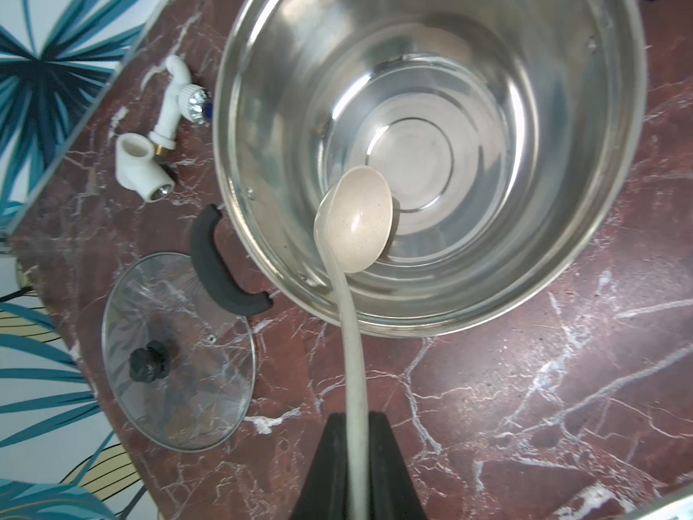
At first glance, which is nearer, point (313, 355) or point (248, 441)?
point (313, 355)

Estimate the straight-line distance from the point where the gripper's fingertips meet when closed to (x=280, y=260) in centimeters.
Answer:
14.3

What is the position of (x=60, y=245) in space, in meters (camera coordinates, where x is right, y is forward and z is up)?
(-0.422, 0.445, 0.020)

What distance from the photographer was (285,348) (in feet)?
1.127

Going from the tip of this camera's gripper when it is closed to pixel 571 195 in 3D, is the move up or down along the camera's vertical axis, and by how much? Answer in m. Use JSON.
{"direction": "up", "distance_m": 0.087}

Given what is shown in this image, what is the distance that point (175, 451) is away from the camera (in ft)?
1.321

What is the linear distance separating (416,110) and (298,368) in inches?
11.37

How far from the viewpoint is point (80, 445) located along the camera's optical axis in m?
0.445

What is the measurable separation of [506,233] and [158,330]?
1.399 ft

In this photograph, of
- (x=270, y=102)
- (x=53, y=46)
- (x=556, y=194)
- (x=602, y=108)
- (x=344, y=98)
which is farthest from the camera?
(x=53, y=46)

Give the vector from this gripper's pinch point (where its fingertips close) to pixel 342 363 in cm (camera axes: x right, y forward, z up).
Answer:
(-0.7, 22.9, -5.7)

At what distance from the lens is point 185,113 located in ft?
1.086

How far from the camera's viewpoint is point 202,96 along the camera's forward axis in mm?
322

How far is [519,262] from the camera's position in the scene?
7.28 inches

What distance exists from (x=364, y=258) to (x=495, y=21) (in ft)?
0.653

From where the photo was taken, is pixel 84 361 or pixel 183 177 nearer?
pixel 183 177

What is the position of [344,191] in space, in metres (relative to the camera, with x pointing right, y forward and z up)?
(-0.001, 0.239, 0.052)

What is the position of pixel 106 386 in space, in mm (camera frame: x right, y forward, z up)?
(-346, 434, -171)

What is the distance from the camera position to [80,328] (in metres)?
0.442

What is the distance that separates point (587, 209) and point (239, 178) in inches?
8.96

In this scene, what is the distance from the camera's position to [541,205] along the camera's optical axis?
0.656 ft

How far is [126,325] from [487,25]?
1.705ft

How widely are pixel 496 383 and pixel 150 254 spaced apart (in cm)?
43.8

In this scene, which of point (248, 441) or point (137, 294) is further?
point (137, 294)

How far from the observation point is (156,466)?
1.359 feet

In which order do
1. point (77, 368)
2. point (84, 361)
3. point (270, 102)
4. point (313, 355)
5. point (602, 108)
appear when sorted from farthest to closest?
point (77, 368) > point (84, 361) > point (313, 355) > point (270, 102) > point (602, 108)

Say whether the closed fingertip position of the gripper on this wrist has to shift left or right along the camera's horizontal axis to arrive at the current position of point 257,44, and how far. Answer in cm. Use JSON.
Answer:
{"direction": "left", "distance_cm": 6.8}
